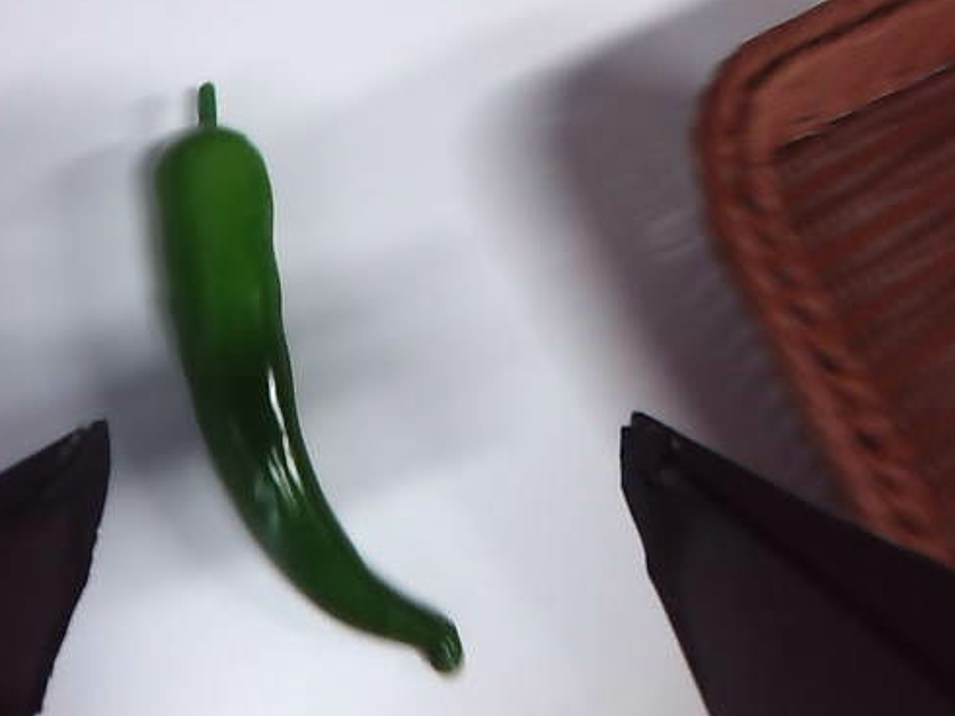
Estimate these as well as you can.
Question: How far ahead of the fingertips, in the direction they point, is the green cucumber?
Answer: 0.094 metres in the pointing direction.

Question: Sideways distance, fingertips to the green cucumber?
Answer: I'd say 0.029 metres left.

